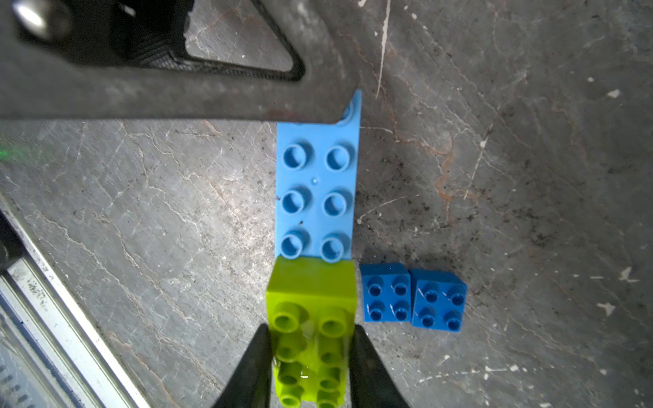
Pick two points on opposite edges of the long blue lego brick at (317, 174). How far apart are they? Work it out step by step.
True size ~ 3.0 cm
Edges: (276, 172), (356, 177)
Size in pixels = sqrt((356 - 276)**2 + (177 - 172)**2) = 80 px
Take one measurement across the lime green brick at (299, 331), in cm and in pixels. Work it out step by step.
True size ~ 3.0 cm
Edges: (270, 330), (352, 335)
Size in pixels = sqrt((352 - 270)**2 + (335 - 330)**2) = 82 px
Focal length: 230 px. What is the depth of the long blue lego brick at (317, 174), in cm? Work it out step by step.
Distance = focal length * true size / size in pixels = 230 * 3.0 / 80 = 8.6 cm
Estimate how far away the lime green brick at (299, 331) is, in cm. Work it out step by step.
Distance = focal length * true size / size in pixels = 230 * 3.0 / 82 = 8.4 cm
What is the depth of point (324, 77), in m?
0.061
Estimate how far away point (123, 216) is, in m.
0.184
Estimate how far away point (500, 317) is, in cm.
16.7
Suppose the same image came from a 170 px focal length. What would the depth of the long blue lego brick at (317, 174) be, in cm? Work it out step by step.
Distance = focal length * true size / size in pixels = 170 * 3.0 / 80 = 6.4 cm
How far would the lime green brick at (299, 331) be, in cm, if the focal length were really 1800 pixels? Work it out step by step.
Distance = focal length * true size / size in pixels = 1800 * 3.0 / 82 = 65.9 cm
